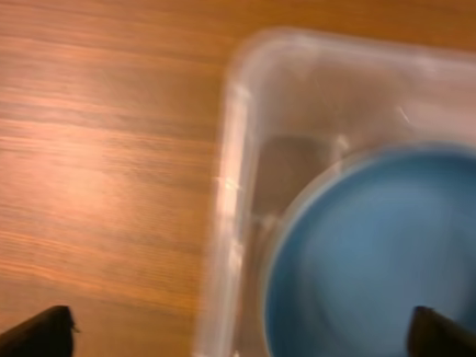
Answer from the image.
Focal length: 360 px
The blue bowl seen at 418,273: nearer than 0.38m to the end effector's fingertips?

Yep

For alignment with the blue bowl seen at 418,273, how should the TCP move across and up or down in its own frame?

Right by 0.136m, down by 0.101m

